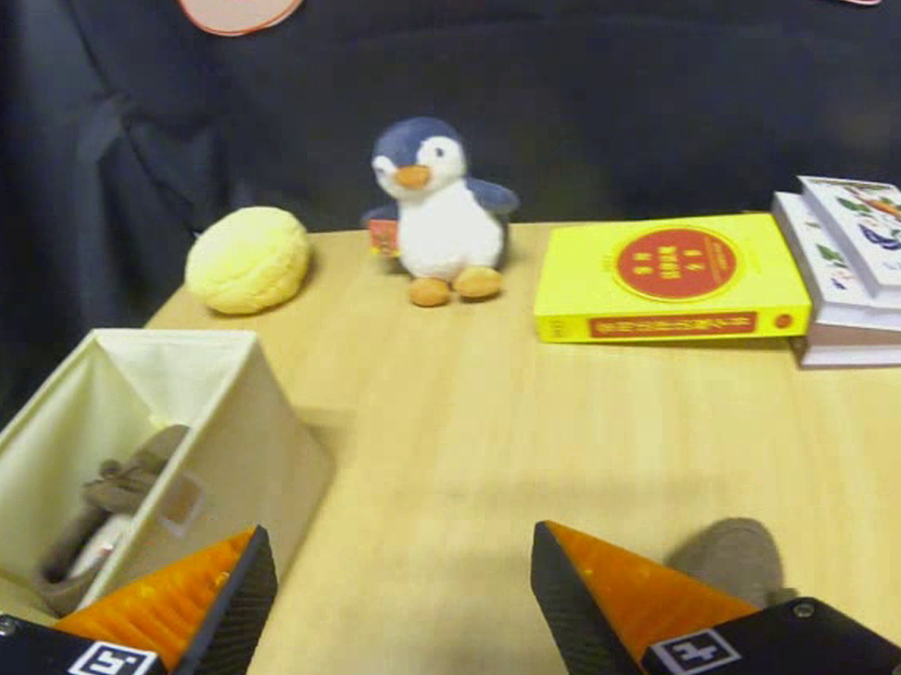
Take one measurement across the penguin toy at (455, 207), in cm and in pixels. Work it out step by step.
Actual span ≈ 13.4 cm
Opposite edges: (396, 221), (513, 194)
Apparent span = √((513 − 396)² + (221 − 194)²) = 120 px
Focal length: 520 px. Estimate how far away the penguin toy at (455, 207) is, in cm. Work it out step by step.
Distance from the camera = focal length × actual span ÷ apparent span = 520 × 13.4 ÷ 120 = 58.1 cm
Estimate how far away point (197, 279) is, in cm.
62.0
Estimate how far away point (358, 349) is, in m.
0.559
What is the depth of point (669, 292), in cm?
43.6
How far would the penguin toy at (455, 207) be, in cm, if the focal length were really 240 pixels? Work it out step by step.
Distance from the camera = focal length × actual span ÷ apparent span = 240 × 13.4 ÷ 120 = 26.8 cm
